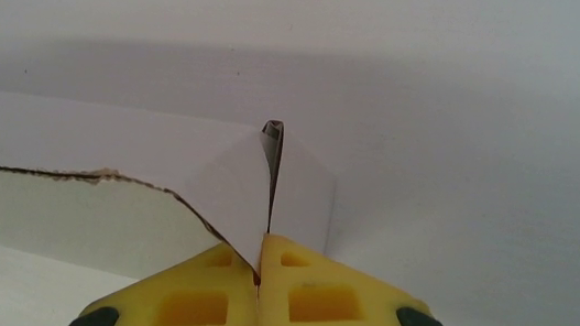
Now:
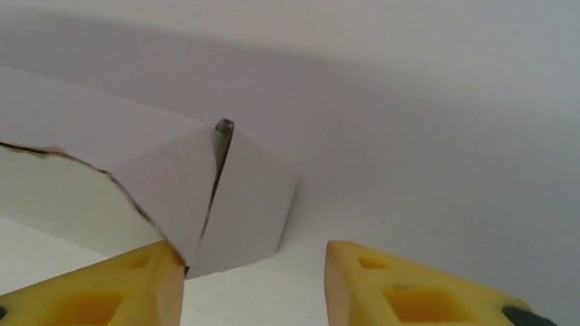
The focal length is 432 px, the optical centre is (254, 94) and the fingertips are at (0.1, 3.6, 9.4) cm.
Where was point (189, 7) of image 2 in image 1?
[208, 15]
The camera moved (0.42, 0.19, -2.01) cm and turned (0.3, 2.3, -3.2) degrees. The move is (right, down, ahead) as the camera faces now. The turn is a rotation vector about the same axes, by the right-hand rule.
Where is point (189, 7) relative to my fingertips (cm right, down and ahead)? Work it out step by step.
Same point in image 1: (208, 15)
Lens distortion: small
With the camera's turn undone = (208, 15) rotated by (-0.3, -2.3, 3.2) degrees = (195, 14)
Shift in y = 14 - 7 = 7 px, too small to triangulate
Depth by eye ≈ 24.5 cm
Right of the camera = (x - centre x) × depth / focal length = (189 - 254) × 24.5 / 432 = -3.7 cm
Down from the camera = (y - centre y) × depth / focal length = (7 - 94) × 24.5 / 432 = -4.9 cm
From the fingertips = (right, down, depth) - fingertips = (-3.7, -4.9, 24.5) - (0.1, 3.6, 9.4) = (-3.8, -8.5, 15.1) cm
Between the fingers? no
